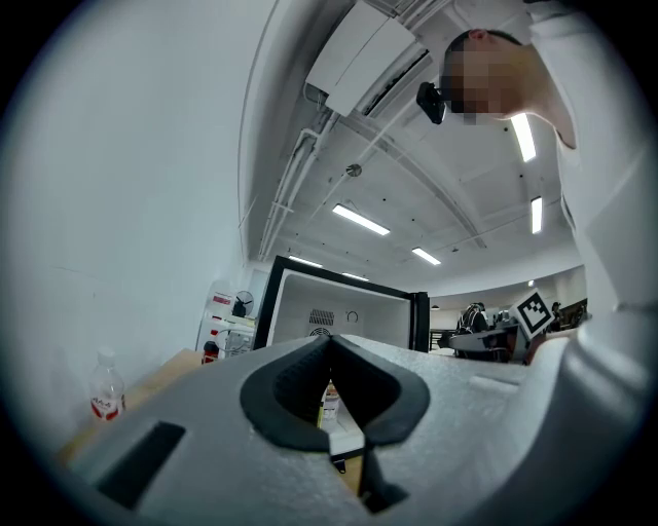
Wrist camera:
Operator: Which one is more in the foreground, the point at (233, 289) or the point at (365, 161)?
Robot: the point at (233, 289)
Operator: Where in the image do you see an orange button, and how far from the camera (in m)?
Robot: The camera can't see the orange button from here.
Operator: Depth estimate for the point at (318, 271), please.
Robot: roughly 0.34 m
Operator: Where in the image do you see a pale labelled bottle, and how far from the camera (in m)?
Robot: (331, 398), 0.32 m
